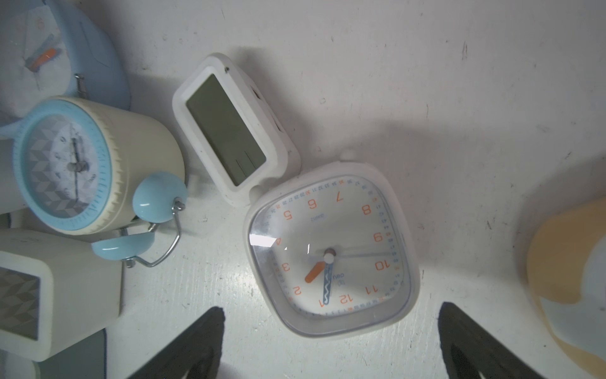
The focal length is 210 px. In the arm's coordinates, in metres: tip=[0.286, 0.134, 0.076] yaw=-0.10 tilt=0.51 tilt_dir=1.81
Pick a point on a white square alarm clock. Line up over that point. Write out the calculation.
White square alarm clock: pixel (330, 253)
Spot straight below the gripper: (321, 286)
Offset right in the picture ≈ 0.005 m
Offset up in the picture ≈ 0.020 m
Picture right, in the arm's axes = (cos(yaw), sin(yaw)) = (cos(-0.10), sin(-0.10)) = (0.995, -0.100)
Picture up, in the arm's axes = (-sin(yaw), cos(yaw)) = (0.100, 0.995)
Move = offset right × picture right + offset up × picture up = 0.005 × (0.995, -0.100) + 0.020 × (0.100, 0.995) = (0.007, 0.019) m
Goal = tip + move = (0.286, 0.134) + (0.007, 0.019) = (0.293, 0.153) m
Distance to move = √(0.007² + 0.019²) = 0.02025 m
Lined up before moving (within 0.02 m)? 0.02025 ≥ 0.02, so no
